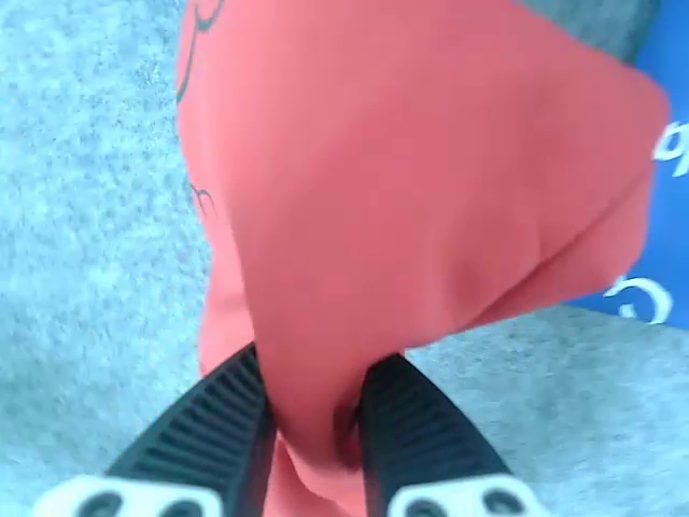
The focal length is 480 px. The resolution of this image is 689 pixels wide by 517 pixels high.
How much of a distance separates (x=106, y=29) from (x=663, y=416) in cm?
30.9

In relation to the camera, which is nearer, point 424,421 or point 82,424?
point 424,421

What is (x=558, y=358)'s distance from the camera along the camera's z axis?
9.25 inches

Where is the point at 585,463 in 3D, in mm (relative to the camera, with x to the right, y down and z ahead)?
(120, 107, 255)

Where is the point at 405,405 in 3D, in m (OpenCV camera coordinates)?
(0.010, 0.030, 0.101)

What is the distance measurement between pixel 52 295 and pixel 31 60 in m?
0.108

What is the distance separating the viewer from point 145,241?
0.226m

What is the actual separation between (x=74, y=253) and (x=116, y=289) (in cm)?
2.5

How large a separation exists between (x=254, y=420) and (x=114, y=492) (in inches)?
1.13

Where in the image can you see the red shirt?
[408,195]

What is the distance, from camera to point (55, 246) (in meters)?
0.229

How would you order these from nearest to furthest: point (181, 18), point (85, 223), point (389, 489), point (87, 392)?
point (389, 489) < point (181, 18) < point (85, 223) < point (87, 392)

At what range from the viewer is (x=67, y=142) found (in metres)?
0.211

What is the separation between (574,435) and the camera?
25.0cm

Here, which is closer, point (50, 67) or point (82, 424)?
point (50, 67)

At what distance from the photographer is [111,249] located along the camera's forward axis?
0.749 feet

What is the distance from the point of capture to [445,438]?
0.298 feet

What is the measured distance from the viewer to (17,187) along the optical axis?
220 mm
